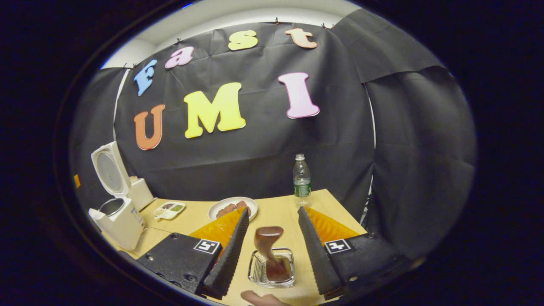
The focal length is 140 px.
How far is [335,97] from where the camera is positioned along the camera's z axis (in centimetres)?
62.9

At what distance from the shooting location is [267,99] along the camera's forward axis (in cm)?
64.8

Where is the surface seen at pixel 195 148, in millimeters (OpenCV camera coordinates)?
(-436, -45, 679)

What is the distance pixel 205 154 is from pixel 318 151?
60.7cm

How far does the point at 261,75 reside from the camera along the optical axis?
0.63m

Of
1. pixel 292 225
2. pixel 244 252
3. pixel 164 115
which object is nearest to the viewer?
pixel 244 252

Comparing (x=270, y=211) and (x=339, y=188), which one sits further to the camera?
(x=339, y=188)

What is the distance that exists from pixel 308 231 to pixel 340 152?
26.65 inches

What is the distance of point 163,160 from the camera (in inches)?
25.23

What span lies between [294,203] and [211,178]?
47.5cm

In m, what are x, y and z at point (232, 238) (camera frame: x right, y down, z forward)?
(-0.030, 0.069, 0.080)

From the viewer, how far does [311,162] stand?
68.4 cm

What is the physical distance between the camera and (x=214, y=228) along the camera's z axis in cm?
9.2

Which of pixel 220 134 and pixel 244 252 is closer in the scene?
pixel 244 252

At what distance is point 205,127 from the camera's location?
0.67 meters

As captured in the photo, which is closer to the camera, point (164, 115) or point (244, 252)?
point (244, 252)

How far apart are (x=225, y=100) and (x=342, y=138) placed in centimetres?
67.2

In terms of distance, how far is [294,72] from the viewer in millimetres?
618

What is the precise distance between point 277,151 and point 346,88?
1.907 ft

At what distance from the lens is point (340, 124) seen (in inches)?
25.54

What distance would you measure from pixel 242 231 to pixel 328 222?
78 millimetres

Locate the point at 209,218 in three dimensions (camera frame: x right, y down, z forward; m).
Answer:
(-0.237, 0.267, 0.421)

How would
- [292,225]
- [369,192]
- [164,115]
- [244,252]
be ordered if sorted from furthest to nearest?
1. [369,192]
2. [164,115]
3. [292,225]
4. [244,252]
